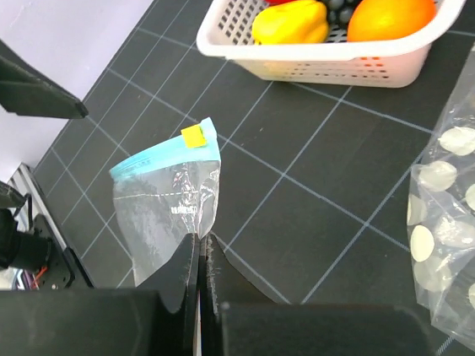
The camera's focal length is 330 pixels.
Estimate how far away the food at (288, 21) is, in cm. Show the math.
Real size: about 8.4 cm
Opposite edges: (253, 22), (325, 20)
Size in pixels = sqrt((325 - 253)^2 + (22 - 20)^2) = 72 px
Depth = focal length * real size / size in pixels = 330 * 8.4 / 72 = 38.5 cm
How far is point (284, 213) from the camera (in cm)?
36.9
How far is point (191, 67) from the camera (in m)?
0.559
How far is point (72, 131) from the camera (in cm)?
71.0
